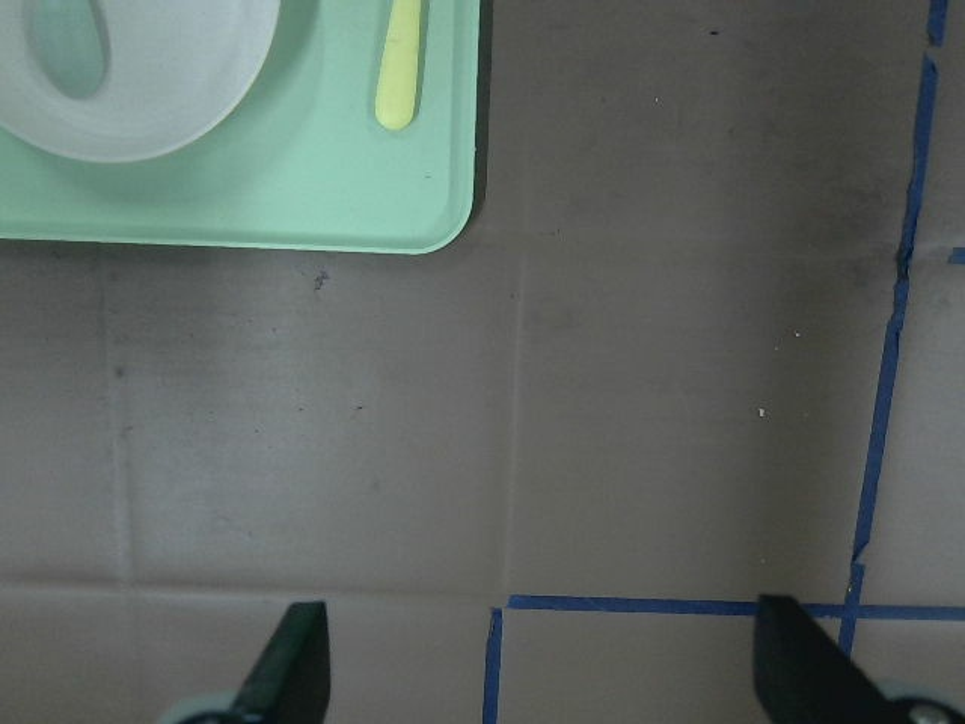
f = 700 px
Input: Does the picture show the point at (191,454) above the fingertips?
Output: Yes
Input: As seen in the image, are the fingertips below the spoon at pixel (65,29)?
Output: Yes
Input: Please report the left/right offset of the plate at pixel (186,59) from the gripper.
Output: Left: 7.2 inches
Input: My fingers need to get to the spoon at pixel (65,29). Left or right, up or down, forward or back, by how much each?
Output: Left: 9.8 inches, up: 8.7 inches and forward: 9.9 inches
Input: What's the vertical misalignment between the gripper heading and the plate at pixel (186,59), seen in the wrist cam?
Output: Up: 8.0 inches
